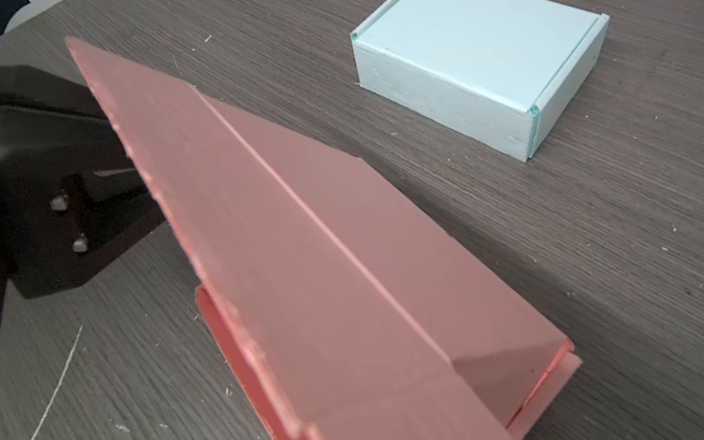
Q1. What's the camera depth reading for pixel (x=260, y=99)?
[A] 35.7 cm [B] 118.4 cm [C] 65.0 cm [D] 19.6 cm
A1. [A]

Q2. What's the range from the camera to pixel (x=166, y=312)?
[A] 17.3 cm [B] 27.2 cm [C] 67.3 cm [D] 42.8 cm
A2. [B]

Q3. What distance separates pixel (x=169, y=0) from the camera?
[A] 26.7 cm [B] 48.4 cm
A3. [B]

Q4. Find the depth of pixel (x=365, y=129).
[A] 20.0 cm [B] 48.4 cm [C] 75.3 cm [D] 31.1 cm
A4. [D]

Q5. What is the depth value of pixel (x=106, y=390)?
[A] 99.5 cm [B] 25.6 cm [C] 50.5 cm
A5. [B]

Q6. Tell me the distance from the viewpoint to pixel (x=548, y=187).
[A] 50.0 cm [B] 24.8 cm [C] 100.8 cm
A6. [B]

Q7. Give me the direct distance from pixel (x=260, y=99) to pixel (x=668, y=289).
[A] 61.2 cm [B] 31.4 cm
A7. [B]

